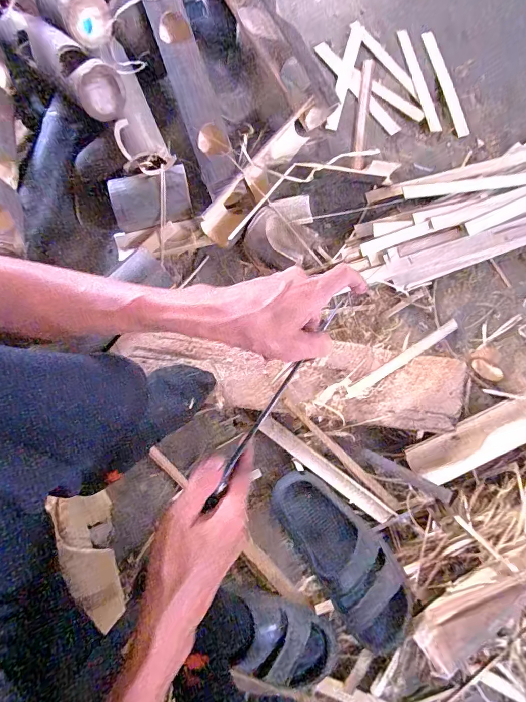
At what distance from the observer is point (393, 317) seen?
2.123 ft

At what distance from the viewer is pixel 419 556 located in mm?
549

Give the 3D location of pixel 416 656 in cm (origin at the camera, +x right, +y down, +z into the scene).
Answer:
(21.3, 42.3, 52.6)

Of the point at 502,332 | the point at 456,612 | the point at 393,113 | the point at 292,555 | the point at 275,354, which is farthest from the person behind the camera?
the point at 393,113

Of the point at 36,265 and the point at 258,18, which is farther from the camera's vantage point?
the point at 258,18

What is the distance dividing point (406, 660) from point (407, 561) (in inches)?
4.91

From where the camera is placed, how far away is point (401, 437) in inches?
23.01

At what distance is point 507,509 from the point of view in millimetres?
537

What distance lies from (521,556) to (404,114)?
754mm

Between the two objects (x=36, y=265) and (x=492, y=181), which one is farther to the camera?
(x=492, y=181)

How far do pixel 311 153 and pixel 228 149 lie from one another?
17.0 centimetres

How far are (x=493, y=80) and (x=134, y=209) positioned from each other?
2.396 feet

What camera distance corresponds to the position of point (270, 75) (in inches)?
28.83

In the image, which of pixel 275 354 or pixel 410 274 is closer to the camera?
pixel 275 354

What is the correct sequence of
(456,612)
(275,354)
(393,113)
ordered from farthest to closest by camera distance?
(393,113), (456,612), (275,354)

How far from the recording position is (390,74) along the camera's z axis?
2.400 ft

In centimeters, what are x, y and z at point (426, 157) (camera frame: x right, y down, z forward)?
(30.4, -35.9, 70.4)

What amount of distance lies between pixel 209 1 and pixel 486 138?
0.56m

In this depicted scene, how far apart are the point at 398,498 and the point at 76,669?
1.472 feet

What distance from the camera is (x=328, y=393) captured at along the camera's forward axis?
571mm

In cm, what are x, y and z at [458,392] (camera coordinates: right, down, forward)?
(29.5, 6.3, 57.4)

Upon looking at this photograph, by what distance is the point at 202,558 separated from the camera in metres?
0.29

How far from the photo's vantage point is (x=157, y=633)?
267mm
